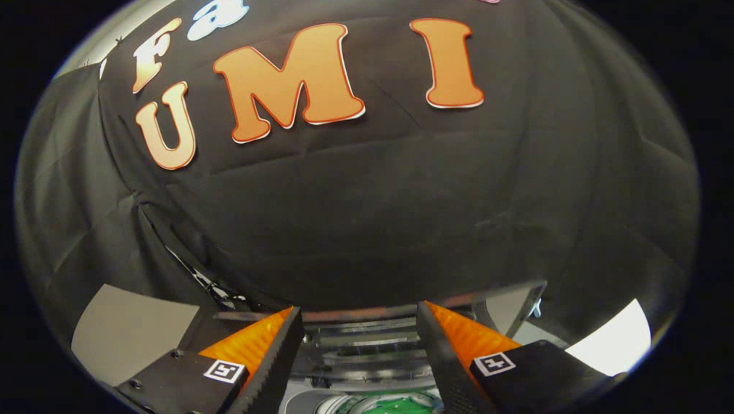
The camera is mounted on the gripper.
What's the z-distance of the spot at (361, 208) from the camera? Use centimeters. about 71.8cm
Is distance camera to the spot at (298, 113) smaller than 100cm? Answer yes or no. yes
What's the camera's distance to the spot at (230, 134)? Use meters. about 0.605m
